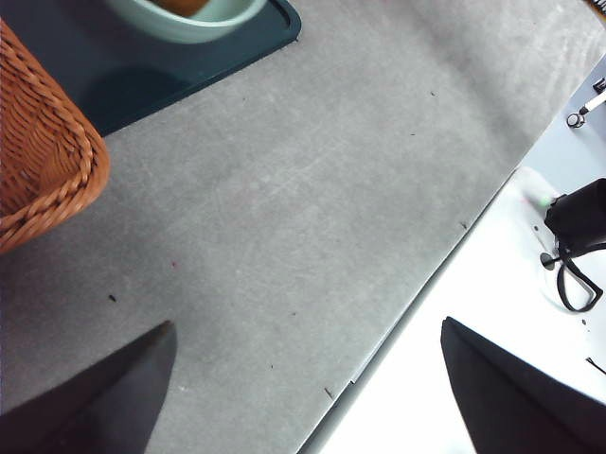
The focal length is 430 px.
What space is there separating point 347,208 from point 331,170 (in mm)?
38

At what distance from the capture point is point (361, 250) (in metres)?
0.363

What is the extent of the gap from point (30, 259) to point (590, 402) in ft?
0.935

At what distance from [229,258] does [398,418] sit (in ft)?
0.559

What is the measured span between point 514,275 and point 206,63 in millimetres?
348

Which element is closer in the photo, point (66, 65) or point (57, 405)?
point (57, 405)

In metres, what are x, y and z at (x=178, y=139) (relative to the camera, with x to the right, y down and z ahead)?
(-0.101, -0.068, 0.332)

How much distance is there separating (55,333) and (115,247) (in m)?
0.061

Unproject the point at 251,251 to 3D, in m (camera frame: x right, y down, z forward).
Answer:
(-0.044, 0.018, 0.322)

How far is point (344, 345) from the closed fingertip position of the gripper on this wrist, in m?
0.211

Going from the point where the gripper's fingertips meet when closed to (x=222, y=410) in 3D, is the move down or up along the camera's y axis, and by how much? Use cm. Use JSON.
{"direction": "down", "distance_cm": 8.6}

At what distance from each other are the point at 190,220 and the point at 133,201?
40mm

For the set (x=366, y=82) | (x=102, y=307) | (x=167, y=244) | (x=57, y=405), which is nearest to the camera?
(x=57, y=405)

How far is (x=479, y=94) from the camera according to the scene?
1.720ft

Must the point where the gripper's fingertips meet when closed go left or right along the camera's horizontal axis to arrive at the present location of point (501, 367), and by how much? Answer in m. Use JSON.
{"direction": "right", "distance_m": 0.039}

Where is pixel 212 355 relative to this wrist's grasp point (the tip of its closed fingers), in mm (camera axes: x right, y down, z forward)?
(-65, 54, 160)

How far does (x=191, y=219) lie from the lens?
0.312m

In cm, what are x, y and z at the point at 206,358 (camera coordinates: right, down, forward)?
(-6.7, 8.6, 28.0)

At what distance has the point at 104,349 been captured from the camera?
25.8cm

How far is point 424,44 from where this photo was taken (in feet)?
1.697

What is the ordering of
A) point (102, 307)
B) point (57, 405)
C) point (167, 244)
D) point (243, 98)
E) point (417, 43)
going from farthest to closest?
1. point (417, 43)
2. point (243, 98)
3. point (167, 244)
4. point (102, 307)
5. point (57, 405)

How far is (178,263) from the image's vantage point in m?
0.296

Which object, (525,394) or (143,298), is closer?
(525,394)

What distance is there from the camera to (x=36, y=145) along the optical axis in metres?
0.255

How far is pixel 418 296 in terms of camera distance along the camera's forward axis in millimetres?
372

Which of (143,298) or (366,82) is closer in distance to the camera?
(143,298)

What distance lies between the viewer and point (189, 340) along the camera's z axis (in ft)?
0.920
